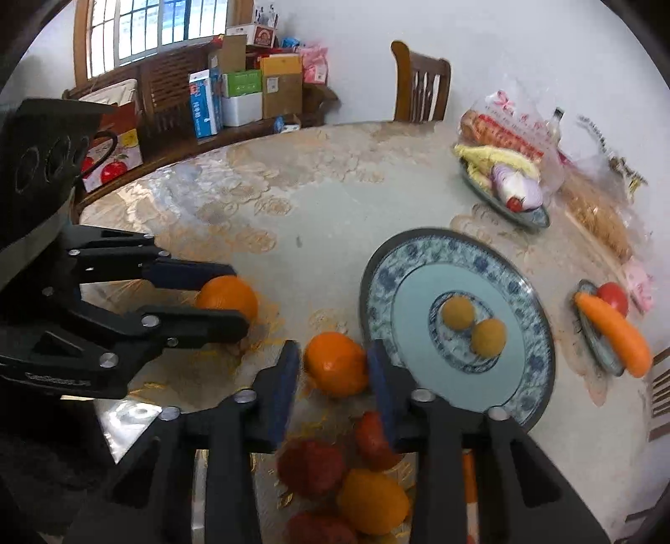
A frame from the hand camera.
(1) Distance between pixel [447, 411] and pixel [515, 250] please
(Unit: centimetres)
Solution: 26.8 centimeters
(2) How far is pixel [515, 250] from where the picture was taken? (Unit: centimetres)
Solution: 25.1 centimeters
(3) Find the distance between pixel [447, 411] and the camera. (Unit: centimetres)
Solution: 6.7 centimeters
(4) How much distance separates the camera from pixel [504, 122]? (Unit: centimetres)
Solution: 39.7 centimeters
